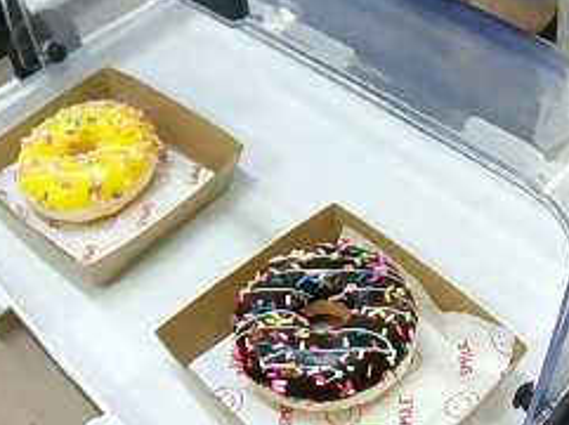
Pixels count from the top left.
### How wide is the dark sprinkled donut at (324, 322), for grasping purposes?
Close to 9.3 cm.

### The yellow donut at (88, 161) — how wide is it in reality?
Best guess: 9.1 cm.

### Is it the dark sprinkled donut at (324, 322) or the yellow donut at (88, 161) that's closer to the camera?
Pretty sure it's the dark sprinkled donut.

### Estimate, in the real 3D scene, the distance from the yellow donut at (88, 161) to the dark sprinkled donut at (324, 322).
Best guess: 19.4 cm.

